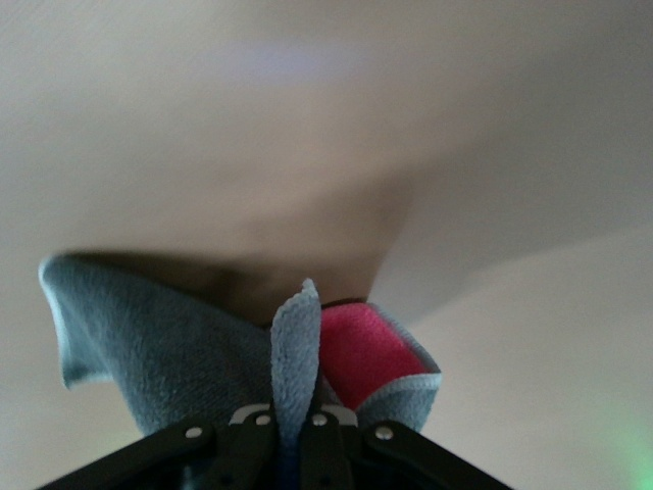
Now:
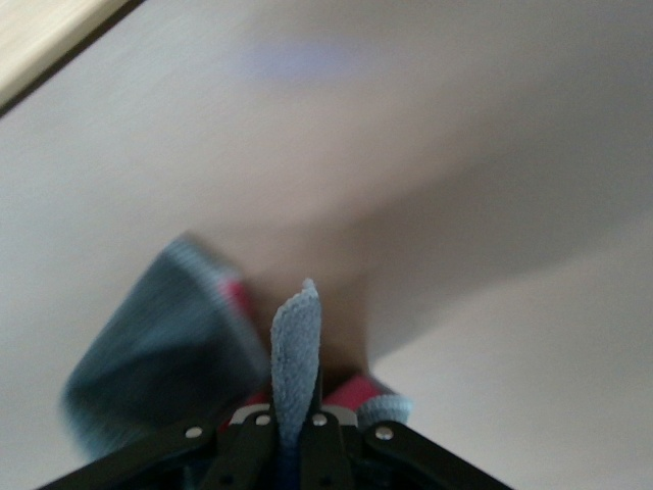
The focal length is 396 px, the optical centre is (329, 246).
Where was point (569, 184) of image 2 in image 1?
[425, 163]
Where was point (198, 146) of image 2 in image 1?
[23, 83]
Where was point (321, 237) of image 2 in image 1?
[174, 193]
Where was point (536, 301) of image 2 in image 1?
[397, 275]
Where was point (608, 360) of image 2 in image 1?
[468, 334]
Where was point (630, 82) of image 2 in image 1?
[482, 63]
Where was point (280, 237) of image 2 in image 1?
[130, 190]
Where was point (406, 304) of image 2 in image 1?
[269, 267]
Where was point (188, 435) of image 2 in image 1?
on the gripper
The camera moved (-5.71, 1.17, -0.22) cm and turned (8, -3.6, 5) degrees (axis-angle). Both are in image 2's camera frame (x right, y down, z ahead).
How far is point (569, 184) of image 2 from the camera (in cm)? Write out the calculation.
Match in image 1: (425, 163)
Lens distortion: small
Corrected for the turn = (425, 163) rotated by (-8, 3.6, -5) degrees = (444, 209)
Shift in x = 444 - 569 = -125 px
Pixels from centre = 444 - 329 = 115 px
Depth = (focal length * move right - pixels from centre * move ahead) / shift = (396 * (-5.71) - 115 * (-0.22)) / (-125) = (-2261.16 - (-25.3)) / (-125) = -2235.86 / (-125) = 17.9 cm
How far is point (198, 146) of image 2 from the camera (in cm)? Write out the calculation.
Match in image 1: (23, 83)
Lens distortion: small
Corrected for the turn = (23, 83) rotated by (-8, 3.6, -5) degrees = (63, 174)
Shift in x = 63 - 198 = -135 px
Pixels from centre = 63 - 329 = -266 px
Depth = (focal length * move right - pixels from centre * move ahead) / shift = (396 * (-5.71) - (-266) * (-0.22)) / (-135) = (-2261.16 - 58.52) / (-135) = -2319.68 / (-135) = 17.2 cm
